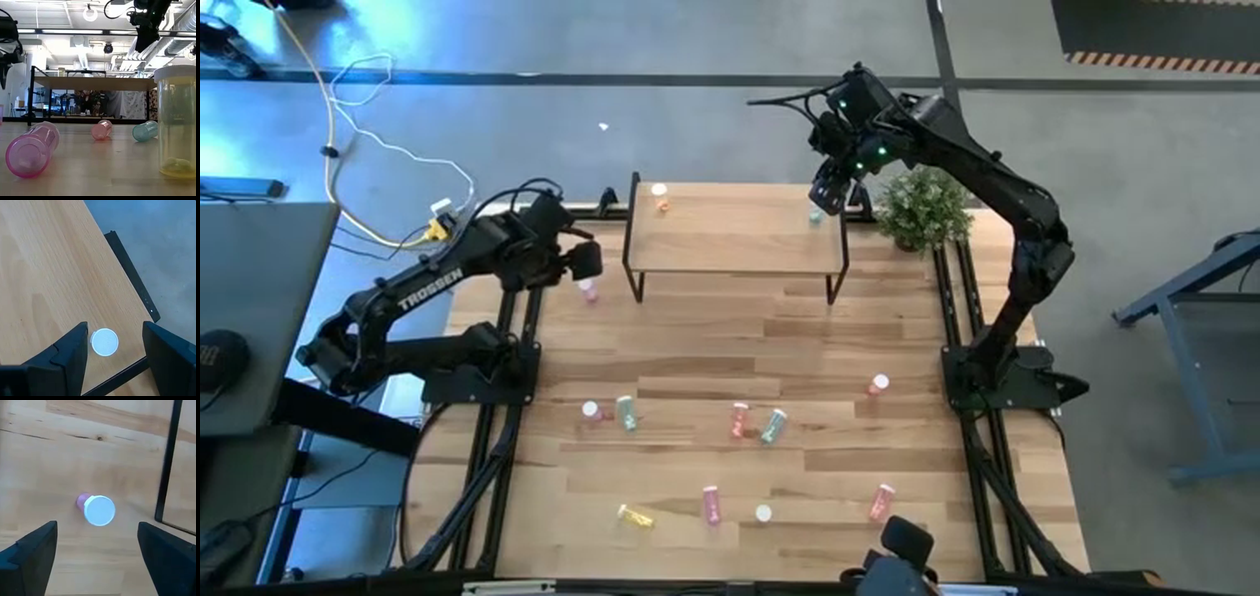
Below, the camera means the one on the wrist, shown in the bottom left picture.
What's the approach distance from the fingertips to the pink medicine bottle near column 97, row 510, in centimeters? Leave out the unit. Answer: 4.3
